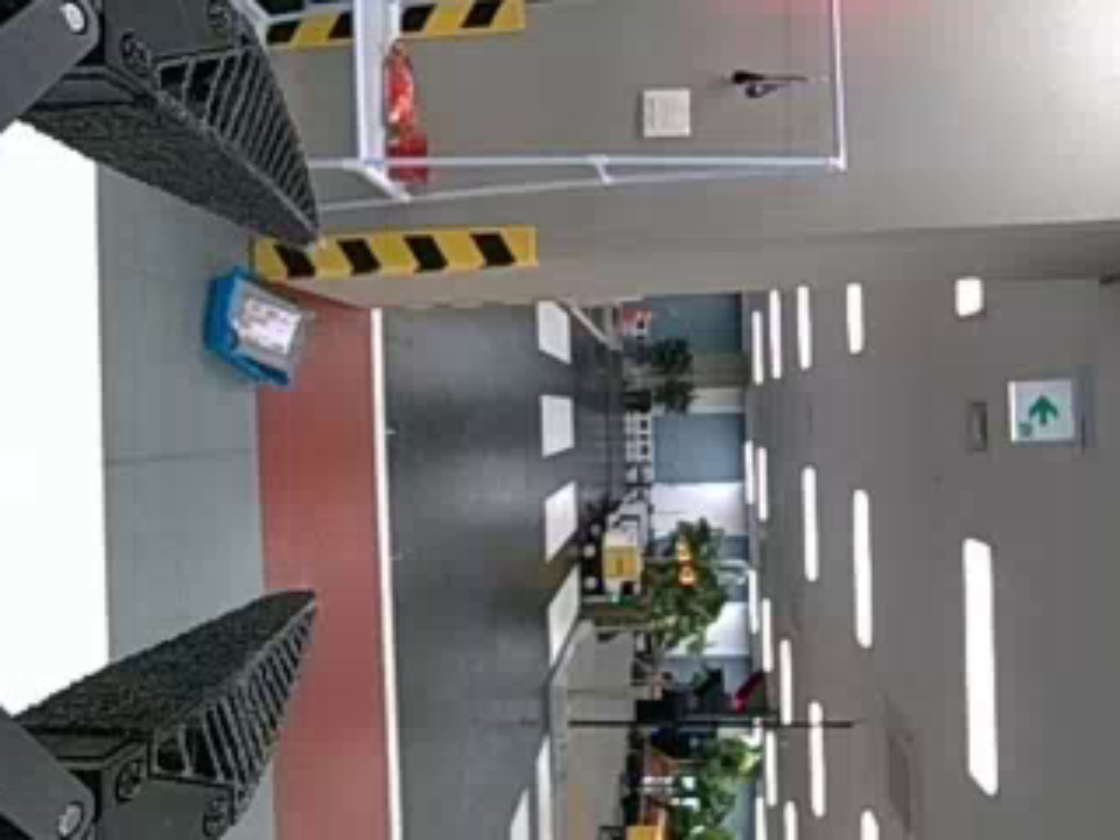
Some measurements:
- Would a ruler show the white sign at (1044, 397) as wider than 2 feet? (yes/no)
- No
